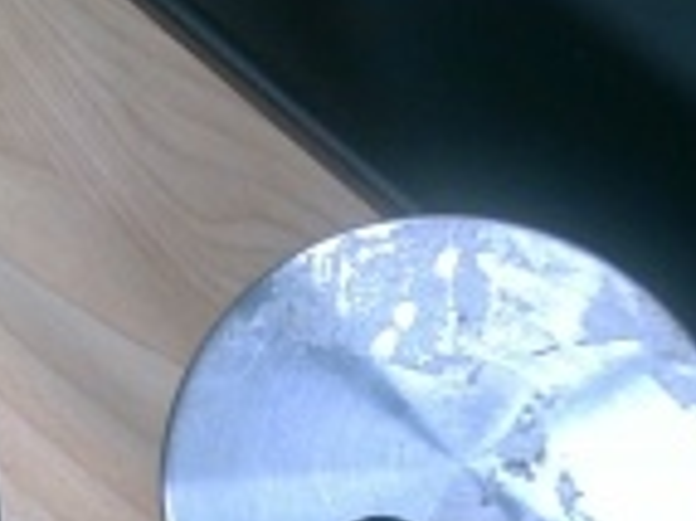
I need to know which is nearer the camera, the point at (640, 21) or the point at (377, 455). Format: JSON
Answer:
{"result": "point at (377, 455)"}
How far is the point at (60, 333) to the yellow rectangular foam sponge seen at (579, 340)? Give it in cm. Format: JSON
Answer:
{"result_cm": null}
So how far away from us is the point at (192, 333) in this picture? Give it in cm. Format: JSON
Answer:
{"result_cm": 23.8}
